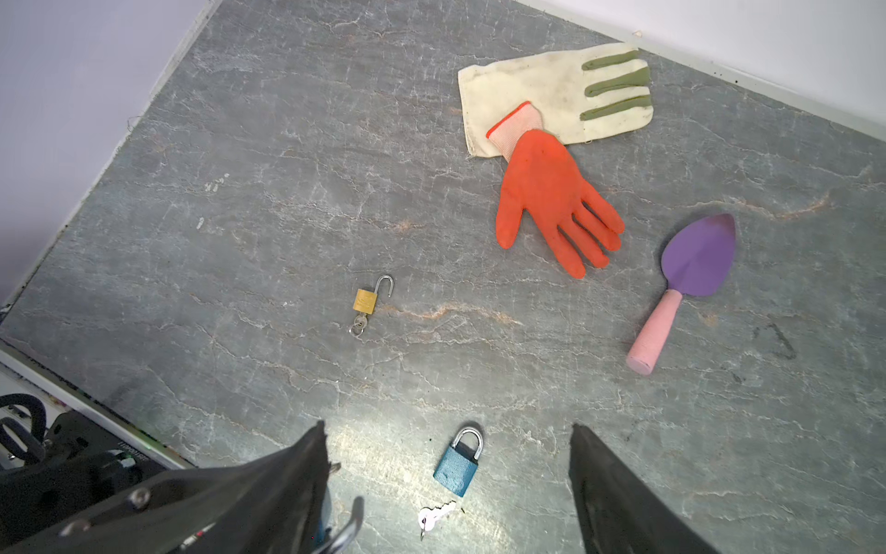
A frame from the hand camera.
**For a loop over y counting down from height-1 in top-left-origin pixel coordinates, which is reached first, the blue padlock @ 457,468 or the brass padlock @ 364,303?**
the blue padlock

**If the blue padlock @ 457,468 is dragged toward the pink handle, which side of the blue padlock @ 457,468 trails, right or left?**
left

**Copying the photo's arrangement of the thin metal key @ 429,516 and the pink handle onto a shelf, which side would the pink handle occupy, left or right?**
right

